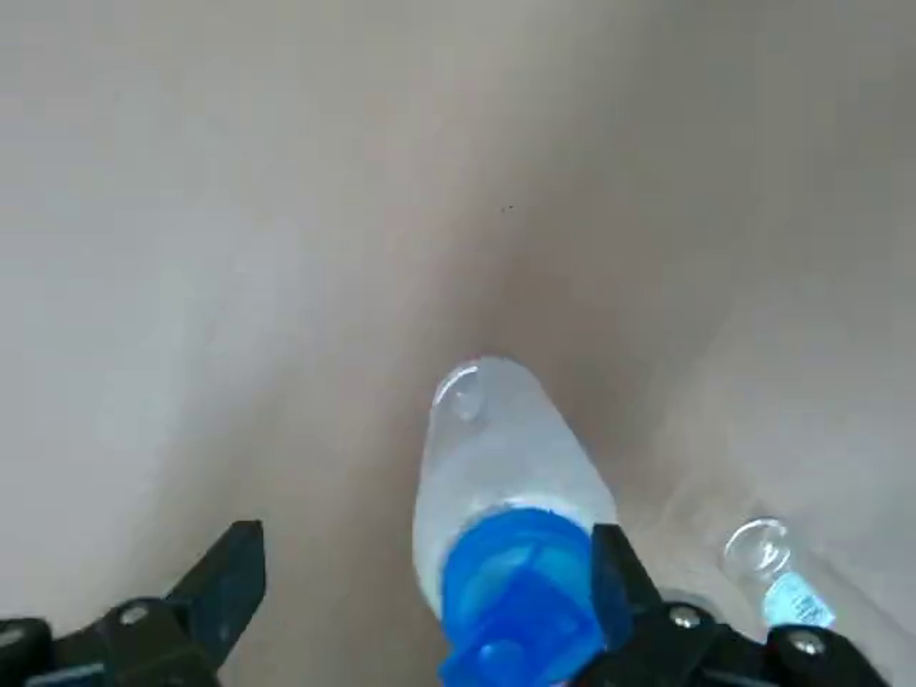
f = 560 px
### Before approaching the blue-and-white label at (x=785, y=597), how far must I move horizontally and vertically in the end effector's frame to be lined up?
8.8 inches right, then 5.5 inches down.

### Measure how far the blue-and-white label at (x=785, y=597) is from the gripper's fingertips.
13.0 inches.

